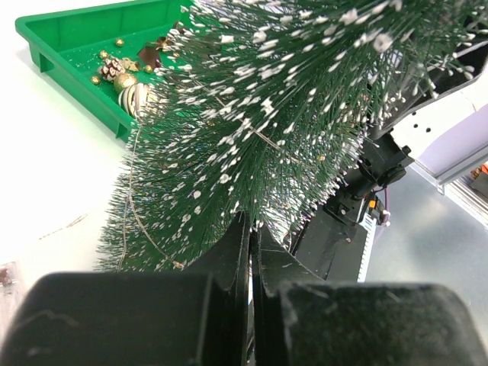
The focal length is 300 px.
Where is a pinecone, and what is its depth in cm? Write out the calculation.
Location: (112, 68)
Endpoints: (101, 76), (120, 61)
Apparent size = √((120 - 101)² + (76 - 61)²) = 24 px
True size ≈ 3.8 cm
Distance from the camera = focal length × true size / apparent size = 300 × 3.8 / 24 = 47.5 cm
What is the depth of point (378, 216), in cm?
61.2
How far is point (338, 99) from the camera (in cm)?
11.2
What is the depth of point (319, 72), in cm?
10.5
